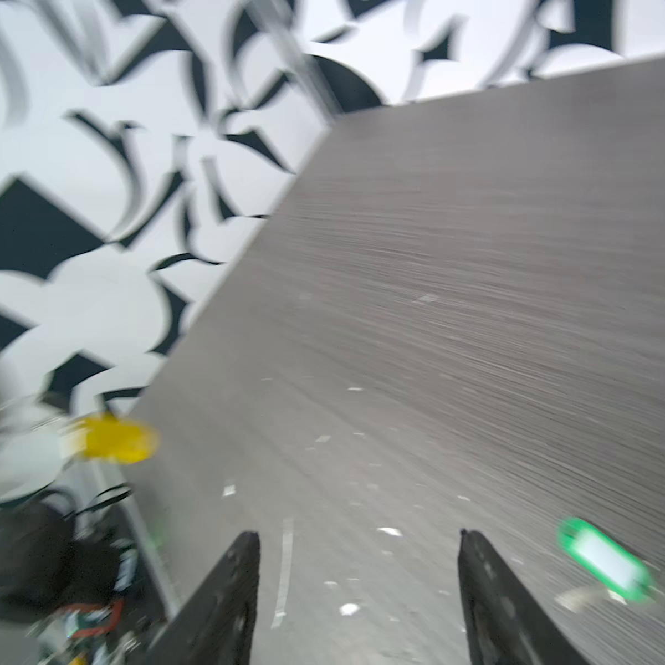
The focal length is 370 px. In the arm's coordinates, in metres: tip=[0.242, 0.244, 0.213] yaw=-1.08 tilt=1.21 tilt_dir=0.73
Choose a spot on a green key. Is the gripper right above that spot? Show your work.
Green key: pixel (604, 559)
Going straight down, the gripper lands at: (531, 608)
Offset right in the image ~ 0.048 m
Offset up in the image ~ 0.021 m
Image right, in the arm's axes = (cos(yaw), sin(yaw)) = (cos(-1.08), sin(-1.08)) = (0.471, -0.882)
Image up, in the arm's axes = (-sin(yaw), cos(yaw)) = (0.882, 0.471)
Move = offset right * image right + offset up * image up = 0.048 * (0.471, -0.882) + 0.021 * (0.882, 0.471) = (0.041, -0.032) m
Target = tip + move = (0.242, 0.244) + (0.041, -0.032) = (0.283, 0.212) m
Length of the move = sqrt(0.041**2 + (-0.032)**2) = 0.052 m
Lined up (within 0.02 m)? 0.052 >= 0.02, so no
